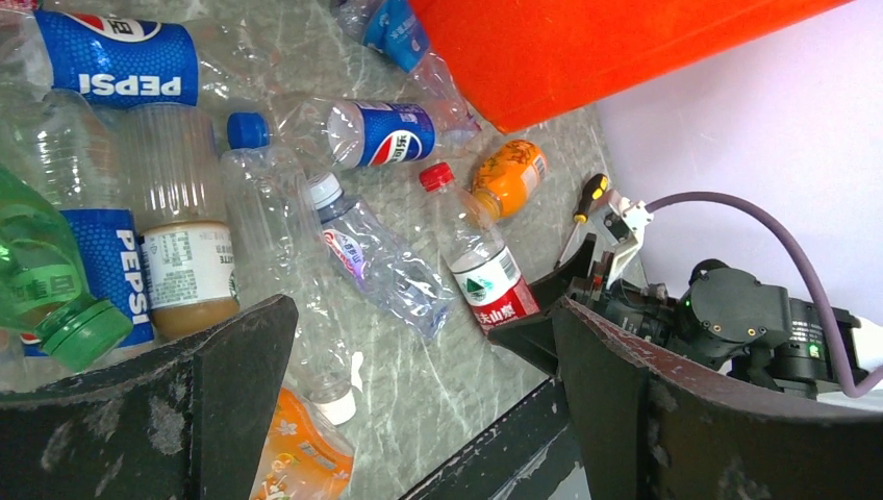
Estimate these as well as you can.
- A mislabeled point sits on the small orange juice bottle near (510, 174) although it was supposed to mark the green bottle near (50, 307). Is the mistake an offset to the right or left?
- right
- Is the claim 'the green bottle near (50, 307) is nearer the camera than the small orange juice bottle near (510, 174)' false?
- no
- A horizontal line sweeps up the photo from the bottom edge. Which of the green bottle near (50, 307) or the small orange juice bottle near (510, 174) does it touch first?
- the green bottle
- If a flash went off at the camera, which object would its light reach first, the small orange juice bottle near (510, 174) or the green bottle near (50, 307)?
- the green bottle
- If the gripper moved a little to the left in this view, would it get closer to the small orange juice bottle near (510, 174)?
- no
